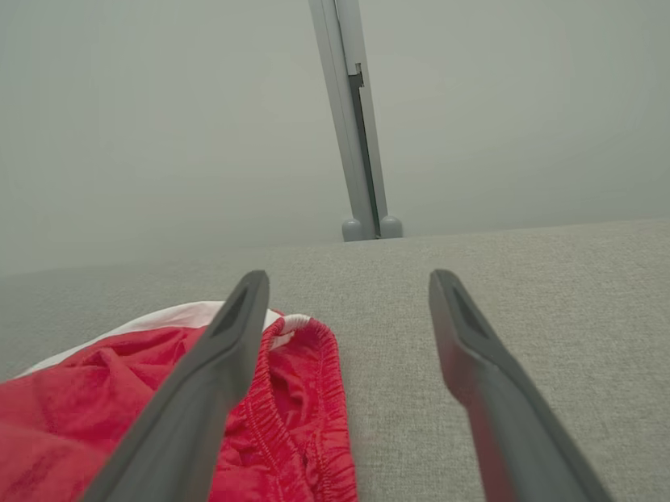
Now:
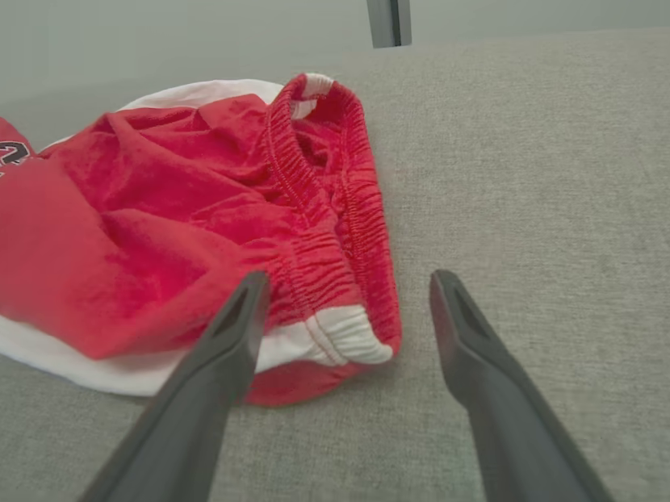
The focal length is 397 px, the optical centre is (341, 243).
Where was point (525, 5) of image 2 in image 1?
[485, 184]
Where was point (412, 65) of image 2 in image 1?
[383, 274]
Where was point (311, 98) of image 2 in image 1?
[289, 332]
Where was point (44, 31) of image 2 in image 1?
[52, 201]
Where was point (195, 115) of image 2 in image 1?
[180, 337]
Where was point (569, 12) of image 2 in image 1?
[524, 189]
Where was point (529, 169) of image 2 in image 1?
hidden
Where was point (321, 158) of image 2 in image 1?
[297, 400]
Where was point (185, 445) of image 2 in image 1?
on the gripper
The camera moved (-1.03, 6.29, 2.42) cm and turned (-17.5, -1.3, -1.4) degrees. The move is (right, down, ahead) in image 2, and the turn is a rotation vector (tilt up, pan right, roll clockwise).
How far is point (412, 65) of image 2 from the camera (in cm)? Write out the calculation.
Match in image 1: (383, 274)
Lens distortion: small
With the camera's turn undone = (383, 274) rotated by (17.5, 1.3, 1.4) degrees = (394, 152)
Shift in y = 152 − 65 = 87 px
Pixels from centre = 152 − 243 = -91 px
Depth = (focal length × move down − pixels from centre × move ahead) ÷ shift = (397 × 6.29 − (-91) × 2.42) ÷ 87 = (2497.13 − (-220.22)) ÷ 87 = 2717.35 ÷ 87 = 31.2 cm
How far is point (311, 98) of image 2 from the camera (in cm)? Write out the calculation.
Match in image 1: (289, 332)
Lens distortion: small
With the camera's turn undone = (289, 332) rotated by (17.5, 1.3, 1.4) degrees = (299, 208)
Shift in y = 208 − 98 = 110 px
Pixels from centre = 208 − 243 = -35 px
Depth = (focal length × move down − pixels from centre × move ahead) ÷ shift = (397 × 6.29 − (-35) × 2.42) ÷ 110 = (2497.13 − (-84.7)) ÷ 110 = 2581.83 ÷ 110 = 23.5 cm
